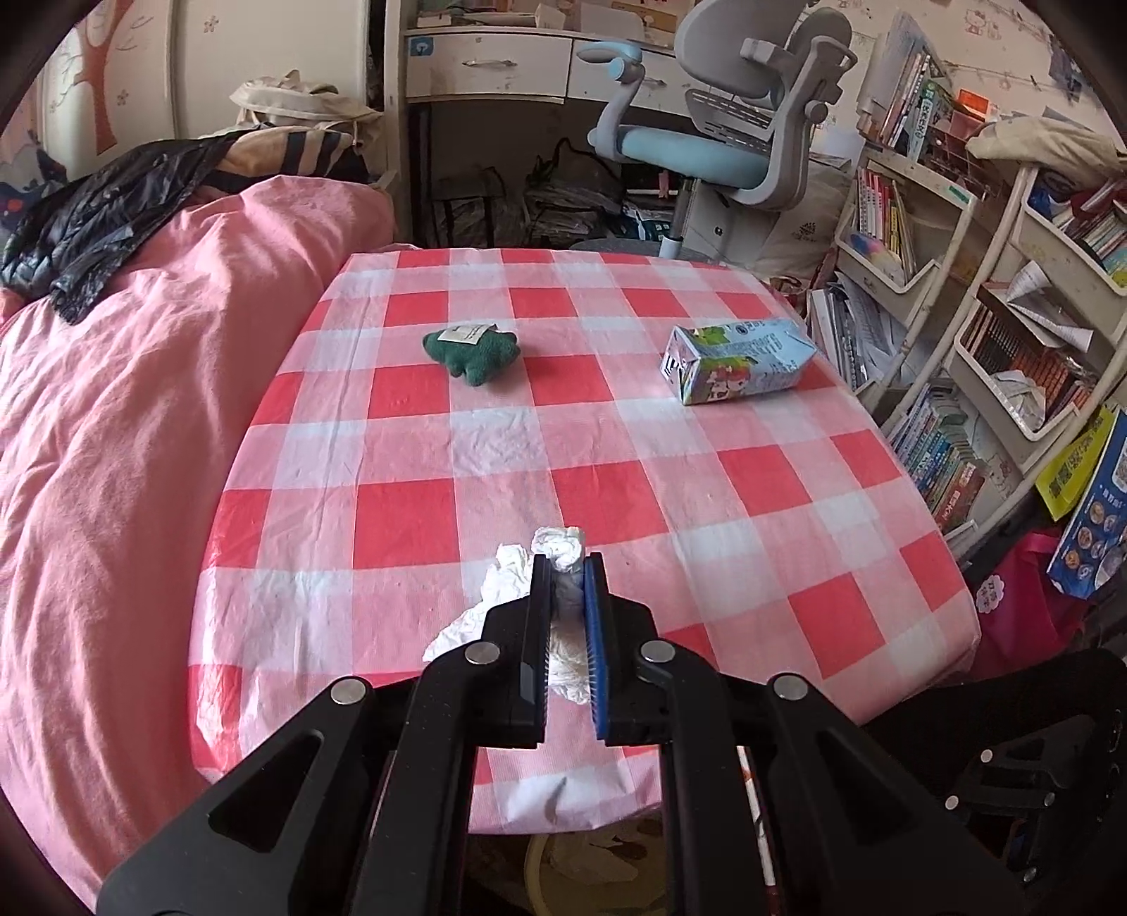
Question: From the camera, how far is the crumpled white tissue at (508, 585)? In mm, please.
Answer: Approx. 137 millimetres.

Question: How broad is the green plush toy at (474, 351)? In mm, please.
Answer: Approx. 58 millimetres.

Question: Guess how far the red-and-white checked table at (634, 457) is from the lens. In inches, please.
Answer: Approx. 10.5 inches.

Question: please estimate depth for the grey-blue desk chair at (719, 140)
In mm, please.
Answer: Approx. 608 millimetres.

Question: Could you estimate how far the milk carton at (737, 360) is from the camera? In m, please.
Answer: Approx. 0.289 metres.

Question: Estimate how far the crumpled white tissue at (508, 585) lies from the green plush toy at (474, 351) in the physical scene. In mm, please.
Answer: Approx. 191 millimetres.

